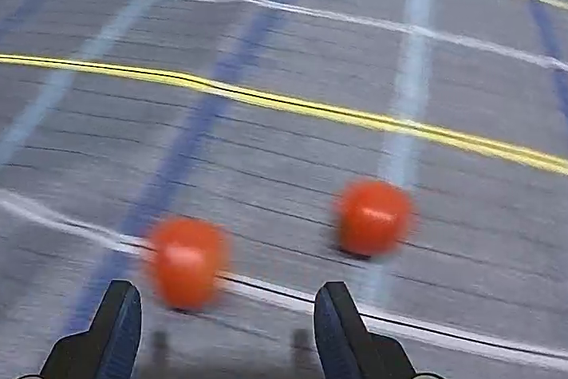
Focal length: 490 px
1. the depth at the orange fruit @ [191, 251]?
Its depth is about 17.1 centimeters.
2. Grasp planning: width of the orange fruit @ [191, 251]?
2.8 centimeters
